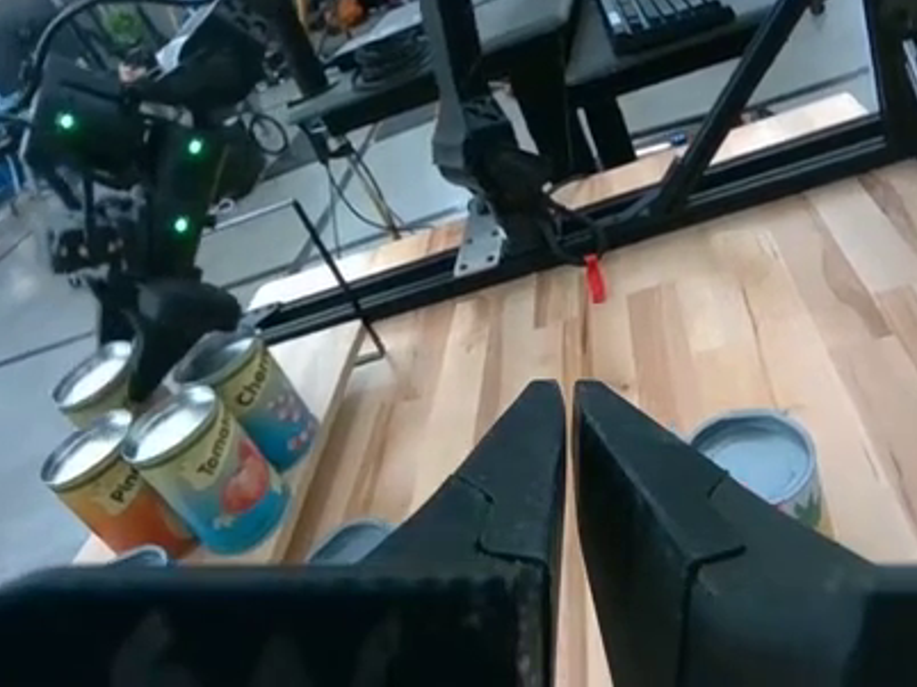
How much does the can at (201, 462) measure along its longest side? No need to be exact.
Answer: around 11 cm
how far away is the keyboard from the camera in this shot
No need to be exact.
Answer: around 103 cm
